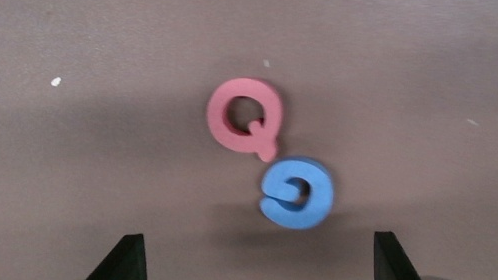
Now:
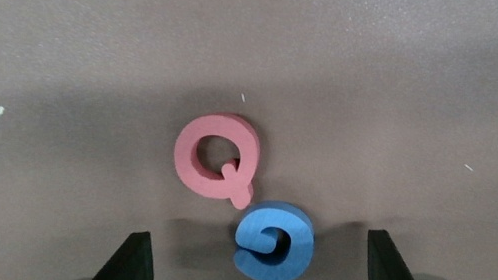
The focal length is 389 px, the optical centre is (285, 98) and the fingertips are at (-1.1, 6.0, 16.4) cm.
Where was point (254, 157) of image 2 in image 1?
[278, 115]
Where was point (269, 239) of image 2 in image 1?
[293, 189]
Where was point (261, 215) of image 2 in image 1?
[285, 167]
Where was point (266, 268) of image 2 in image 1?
[290, 214]
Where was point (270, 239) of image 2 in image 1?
[294, 188]
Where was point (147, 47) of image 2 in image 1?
[182, 21]
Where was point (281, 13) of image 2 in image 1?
out of view
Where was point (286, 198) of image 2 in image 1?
[307, 153]
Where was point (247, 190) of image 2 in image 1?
[272, 144]
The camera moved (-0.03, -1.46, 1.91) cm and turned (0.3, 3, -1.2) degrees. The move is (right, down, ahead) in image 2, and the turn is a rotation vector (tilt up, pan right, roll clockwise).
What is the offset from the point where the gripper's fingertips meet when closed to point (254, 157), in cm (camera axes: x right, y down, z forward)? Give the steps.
Same point in image 1: (278, 115)
Lens distortion: small
With the camera's turn undone = (278, 115) rotated by (-0.3, -3, 1.2) degrees = (257, 117)
Shift in y = 117 − 157 = -40 px
Pixels from centre = 117 − 98 = 19 px
Depth = (focal length × move down − pixels from centre × move ahead) / shift = (389 × (-1.46) − 19 × 1.91) / (-40) = (-567.94 − 36.29) / (-40) = -604.23 / (-40) = 15.1 cm
Right of the camera = (x − centre x) × depth / focal length = (254 − 285) × 15.1 / 389 = -1.2 cm
Down from the camera = (y − centre y) × depth / focal length = (157 − 98) × 15.1 / 389 = 2.3 cm
From the fingertips = (right, down, depth) − fingertips = (-1.2, 2.3, 15.1) − (-1.1, 6.0, 16.4) = (-0.1, -3.7, -1.3) cm
If I closed now, would that point be between the fingertips? no
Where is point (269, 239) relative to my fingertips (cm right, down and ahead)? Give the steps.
Same point in image 1: (293, 189)
Lens distortion: small
With the camera's turn undone = (293, 189) rotated by (-0.3, -3, 1.2) degrees = (271, 191)
Shift in y = 191 − 239 = -48 px
Pixels from centre = 191 − 98 = 93 px
Depth = (focal length × move down − pixels from centre × move ahead) / shift = (389 × (-1.46) − 93 × 1.91) / (-48) = (-567.94 − 177.63) / (-48) = -745.57 / (-48) = 15.5 cm
Right of the camera = (x − centre x) × depth / focal length = (269 − 285) × 15.5 / 389 = -0.6 cm
Down from the camera = (y − centre y) × depth / focal length = (239 − 98) × 15.5 / 389 = 5.6 cm
From the fingertips = (right, down, depth) − fingertips = (-0.6, 5.6, 15.5) − (-1.1, 6.0, 16.4) = (0.5, -0.4, -0.9) cm
If I closed now, would that point be between the fingertips? yes
